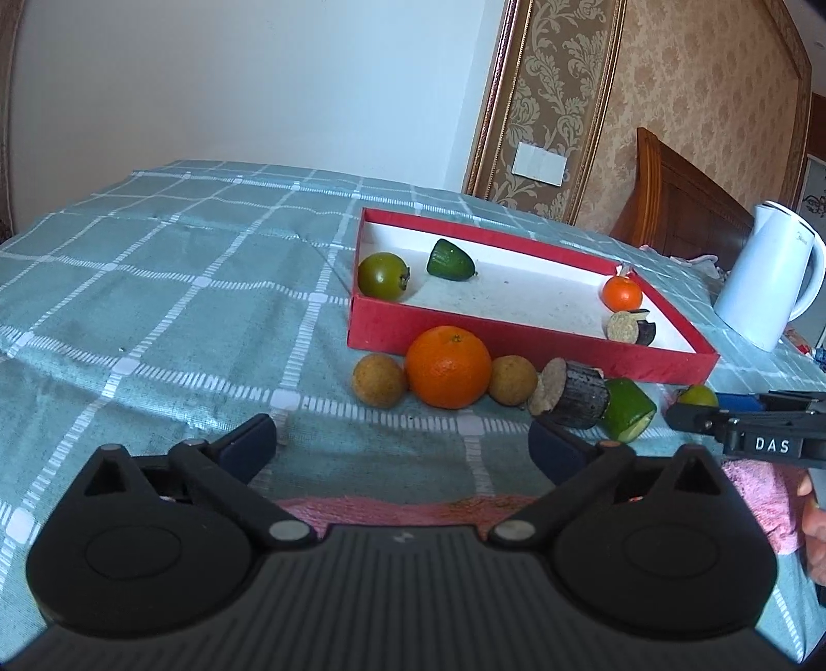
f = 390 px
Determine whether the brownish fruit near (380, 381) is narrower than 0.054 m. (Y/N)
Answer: Y.
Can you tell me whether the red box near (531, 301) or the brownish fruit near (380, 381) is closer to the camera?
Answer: The brownish fruit.
